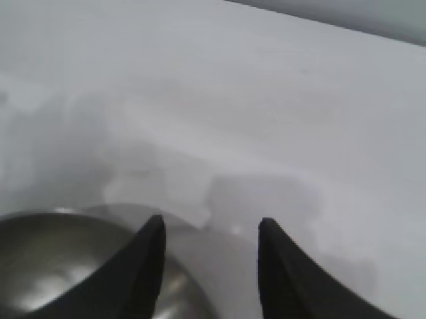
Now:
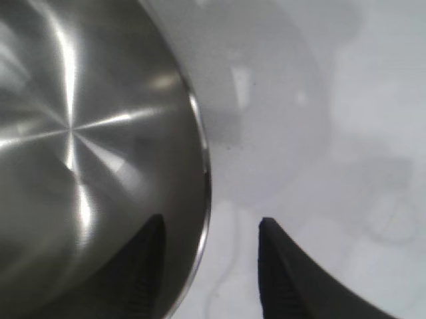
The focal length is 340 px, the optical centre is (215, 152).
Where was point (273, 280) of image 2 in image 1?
on the gripper
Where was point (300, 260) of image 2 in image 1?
on the gripper
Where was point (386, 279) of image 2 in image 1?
out of view
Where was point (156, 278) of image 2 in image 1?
on the gripper
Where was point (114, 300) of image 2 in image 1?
on the gripper
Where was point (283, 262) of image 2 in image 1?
on the gripper
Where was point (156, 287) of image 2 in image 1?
on the gripper
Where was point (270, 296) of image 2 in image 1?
on the gripper
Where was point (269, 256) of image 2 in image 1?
on the gripper
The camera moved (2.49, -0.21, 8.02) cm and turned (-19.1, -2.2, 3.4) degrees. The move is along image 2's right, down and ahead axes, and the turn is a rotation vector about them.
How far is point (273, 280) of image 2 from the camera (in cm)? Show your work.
In image 1: it moves with the camera, so can't triangulate
Depth by eye ≈ 10.0 cm
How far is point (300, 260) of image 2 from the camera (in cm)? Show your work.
In image 1: it moves with the camera, so can't triangulate
Depth by eye ≈ 9.7 cm
